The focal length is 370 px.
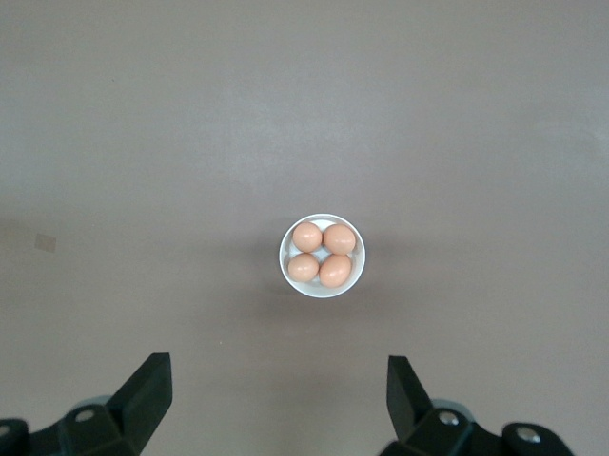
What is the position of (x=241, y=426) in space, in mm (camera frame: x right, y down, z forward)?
(-108, 323, 599)

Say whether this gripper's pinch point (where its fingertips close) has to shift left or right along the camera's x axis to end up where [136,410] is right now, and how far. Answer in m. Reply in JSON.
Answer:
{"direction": "left", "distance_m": 0.045}

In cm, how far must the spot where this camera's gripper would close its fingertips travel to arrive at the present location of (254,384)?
47.2

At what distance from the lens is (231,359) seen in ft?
1.91

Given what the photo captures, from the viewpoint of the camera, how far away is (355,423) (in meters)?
0.60

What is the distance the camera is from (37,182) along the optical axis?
0.54m

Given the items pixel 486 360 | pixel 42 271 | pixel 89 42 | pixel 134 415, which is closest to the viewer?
pixel 134 415

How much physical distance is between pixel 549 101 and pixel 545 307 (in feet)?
1.05

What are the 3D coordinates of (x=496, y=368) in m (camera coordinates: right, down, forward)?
(0.310, 0.227, 0.597)

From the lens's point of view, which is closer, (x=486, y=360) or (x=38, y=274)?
(x=38, y=274)

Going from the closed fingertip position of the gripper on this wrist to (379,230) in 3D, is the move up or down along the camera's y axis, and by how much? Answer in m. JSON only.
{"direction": "up", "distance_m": 0.058}

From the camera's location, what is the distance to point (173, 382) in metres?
0.58

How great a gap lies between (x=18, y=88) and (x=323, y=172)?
1.481ft

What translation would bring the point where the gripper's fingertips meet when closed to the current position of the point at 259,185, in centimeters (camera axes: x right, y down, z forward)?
(-6.0, -12.5, 38.4)

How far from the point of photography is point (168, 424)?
595 mm

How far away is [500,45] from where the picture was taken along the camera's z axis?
1.740ft

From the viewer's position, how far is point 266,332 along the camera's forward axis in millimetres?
579

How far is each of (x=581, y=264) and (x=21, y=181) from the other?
0.87 meters

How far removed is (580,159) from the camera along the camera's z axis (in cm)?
55.5

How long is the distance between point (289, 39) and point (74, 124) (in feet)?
1.10

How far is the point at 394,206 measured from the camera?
0.56 meters

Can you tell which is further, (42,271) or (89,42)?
(42,271)

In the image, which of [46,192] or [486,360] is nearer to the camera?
[46,192]

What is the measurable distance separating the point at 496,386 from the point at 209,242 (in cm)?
51.9

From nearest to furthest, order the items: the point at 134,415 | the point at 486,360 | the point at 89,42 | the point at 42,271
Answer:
the point at 134,415 < the point at 89,42 < the point at 42,271 < the point at 486,360

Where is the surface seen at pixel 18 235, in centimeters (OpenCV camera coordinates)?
(-43.3, 0.8, 54.7)

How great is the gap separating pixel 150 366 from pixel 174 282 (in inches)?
17.87
